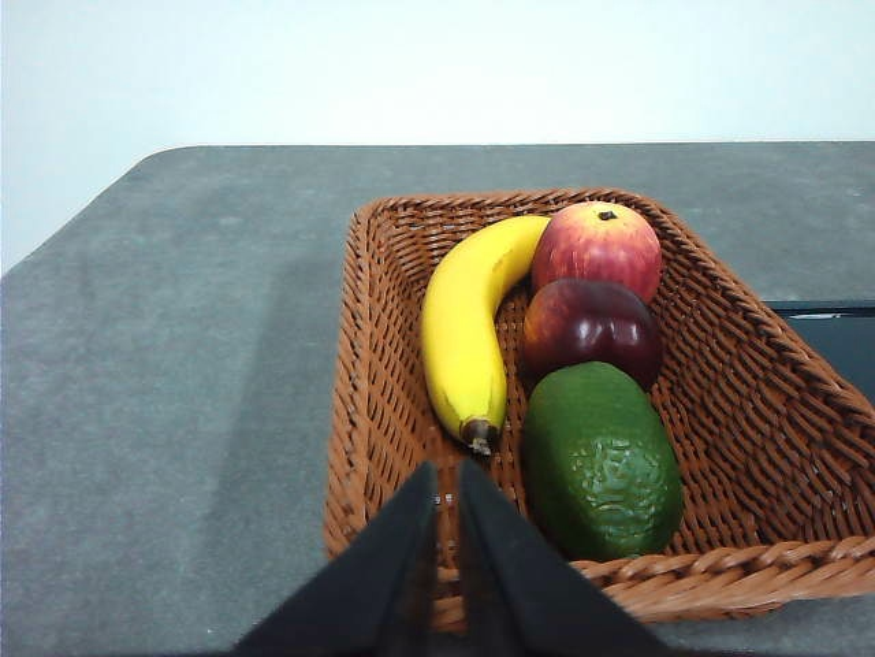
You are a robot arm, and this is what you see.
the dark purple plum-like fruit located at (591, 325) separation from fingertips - 16.4 cm
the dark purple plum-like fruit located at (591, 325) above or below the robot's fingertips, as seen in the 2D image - above
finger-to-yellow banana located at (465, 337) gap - 16.4 cm
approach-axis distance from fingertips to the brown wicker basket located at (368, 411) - 10.2 cm
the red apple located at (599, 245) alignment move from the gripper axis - 7.6 cm to the right, then 0.1 cm up
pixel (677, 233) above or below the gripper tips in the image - above
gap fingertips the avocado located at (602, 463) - 10.6 cm
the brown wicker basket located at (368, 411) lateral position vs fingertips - 3.1 cm to the left
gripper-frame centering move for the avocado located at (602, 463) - 5.2 cm to the right, then 4.7 cm down
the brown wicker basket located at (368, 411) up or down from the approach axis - down
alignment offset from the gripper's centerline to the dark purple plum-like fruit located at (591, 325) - 6.2 cm to the right, then 2.3 cm down
